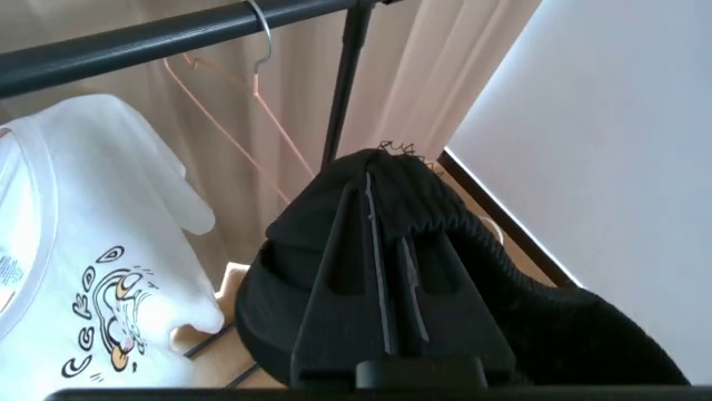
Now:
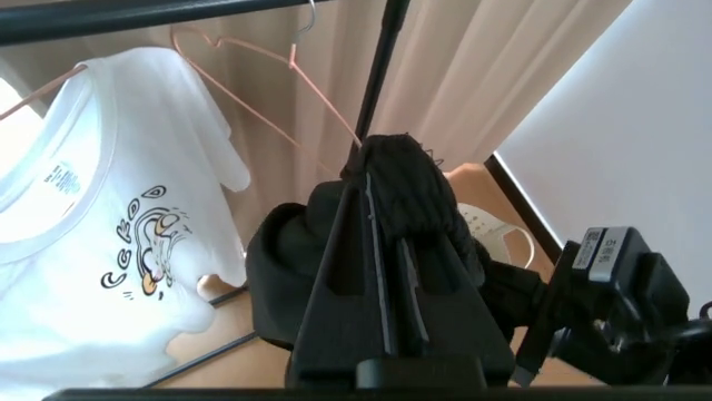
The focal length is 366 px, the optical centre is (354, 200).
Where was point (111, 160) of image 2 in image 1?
[56, 231]
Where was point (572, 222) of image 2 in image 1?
[529, 208]
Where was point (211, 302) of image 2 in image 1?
[187, 354]
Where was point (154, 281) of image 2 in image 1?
[124, 353]
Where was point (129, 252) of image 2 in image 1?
[91, 329]
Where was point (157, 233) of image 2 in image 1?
[119, 297]
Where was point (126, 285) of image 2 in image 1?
[93, 367]
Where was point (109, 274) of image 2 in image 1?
[71, 361]
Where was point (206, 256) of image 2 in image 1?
[175, 308]
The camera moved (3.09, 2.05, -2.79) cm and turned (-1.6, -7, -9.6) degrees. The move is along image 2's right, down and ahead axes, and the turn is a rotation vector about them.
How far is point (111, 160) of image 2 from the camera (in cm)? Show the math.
Same point in image 1: (56, 231)
Lens distortion: small
With the camera's turn undone = (56, 231) rotated by (1.6, 7, 9.6) degrees = (124, 176)
Parallax in y = 176 − 160 = 16 px
Pixels from centre = 176 − 200 = -24 px
Depth = (focal length × move down − pixels from centre × move ahead) / parallax = (366 × 2.05 − (-24) × (-2.79)) / 16 = (750.3 − 66.96) / 16 = 683.34 / 16 = 42.7 cm
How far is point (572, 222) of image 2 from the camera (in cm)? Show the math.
Same point in image 1: (529, 208)
Lens distortion: small
With the camera's turn undone = (529, 208) rotated by (1.6, 7, 9.6) degrees = (584, 233)
Parallax in x = 584 − 572 = 12 px
Pixels from centre = 584 − 354 = 230 px
Depth = (focal length × move right − pixels from centre × move ahead) / parallax = (366 × 3.09 − 230 × (-2.79)) / 12 = (1130.94 − (-641.7)) / 12 = 1772.64 / 12 = 147.7 cm
